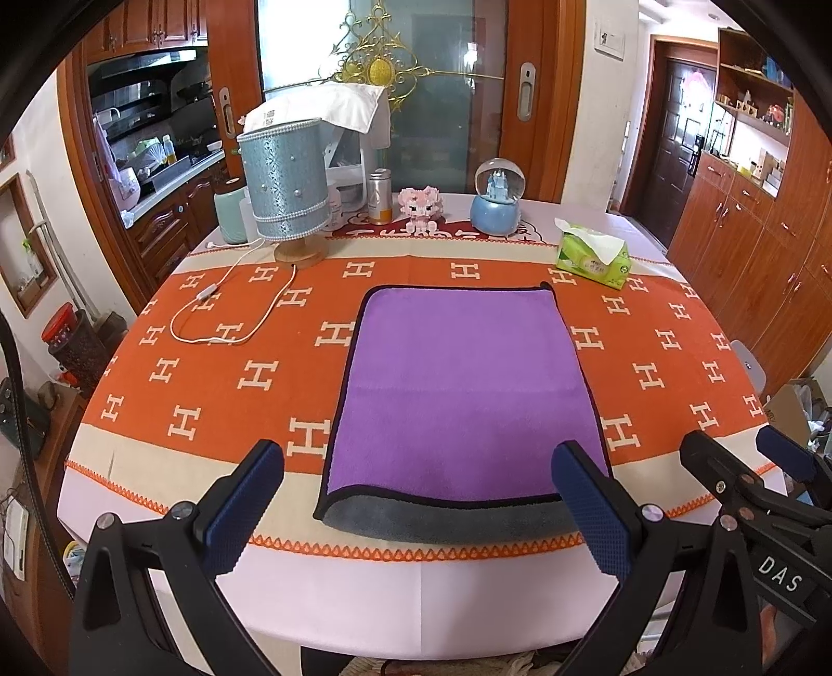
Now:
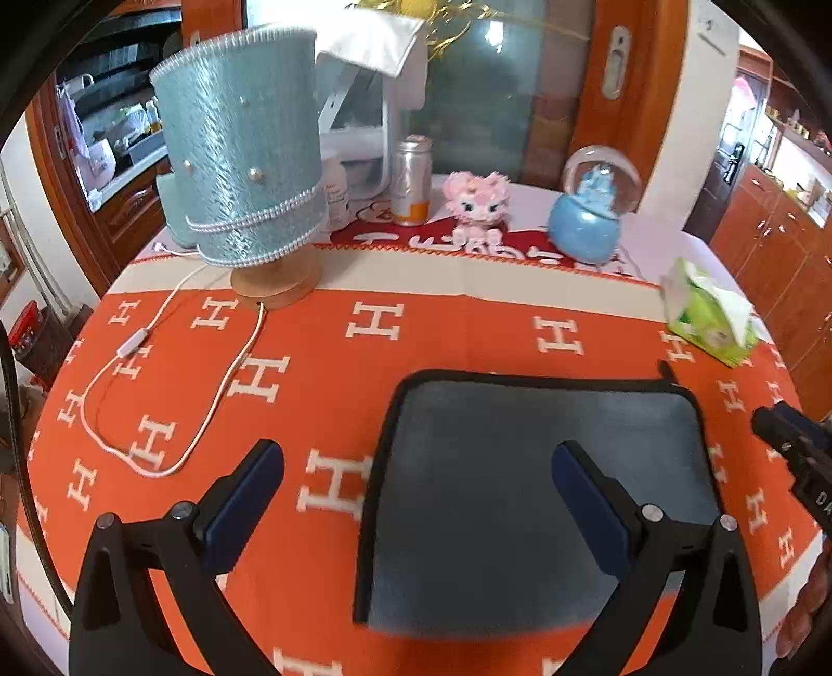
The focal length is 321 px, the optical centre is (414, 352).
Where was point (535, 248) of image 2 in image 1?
[461, 230]
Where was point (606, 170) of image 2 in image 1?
[500, 173]
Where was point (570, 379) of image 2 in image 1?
[466, 287]
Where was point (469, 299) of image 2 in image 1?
[412, 256]
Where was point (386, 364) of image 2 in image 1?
[364, 286]
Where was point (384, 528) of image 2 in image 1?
[358, 341]
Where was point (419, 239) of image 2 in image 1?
[386, 231]
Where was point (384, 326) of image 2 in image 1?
[363, 271]
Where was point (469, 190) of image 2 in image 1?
[412, 198]
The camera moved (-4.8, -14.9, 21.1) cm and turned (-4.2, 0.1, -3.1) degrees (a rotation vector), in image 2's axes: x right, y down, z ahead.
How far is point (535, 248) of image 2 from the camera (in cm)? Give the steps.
Match in image 1: (461, 230)
Lens distortion: too large to triangulate
Depth ≈ 37.6 cm
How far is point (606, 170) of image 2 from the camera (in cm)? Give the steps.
Match in image 1: (500, 173)
Lens distortion: too large to triangulate
Depth ≈ 28.5 cm
